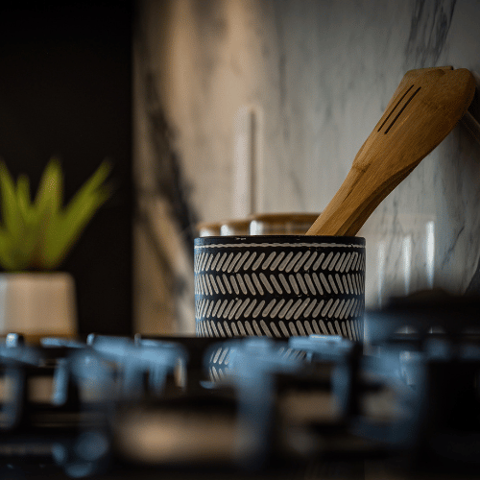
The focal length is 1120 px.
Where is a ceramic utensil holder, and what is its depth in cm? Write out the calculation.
Location: (278, 285)
Edges: (196, 285), (363, 285)
Size in the image = 363 − 196 = 167 px
Actual size ≈ 11.9 cm
Distance = focal length × actual size ÷ size in the image = 1120 × 11.9 ÷ 167 = 79.8 cm
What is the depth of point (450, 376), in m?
0.572
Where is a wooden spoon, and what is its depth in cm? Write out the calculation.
Location: (398, 145)
Edges: (325, 233), (460, 68)
Size in the image = √((460 − 325)² + (233 − 68)²) = 213 px
Actual size ≈ 15.6 cm
Distance = focal length × actual size ÷ size in the image = 1120 × 15.6 ÷ 213 = 82.0 cm
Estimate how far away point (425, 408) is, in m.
0.567
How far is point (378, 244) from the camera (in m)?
0.960
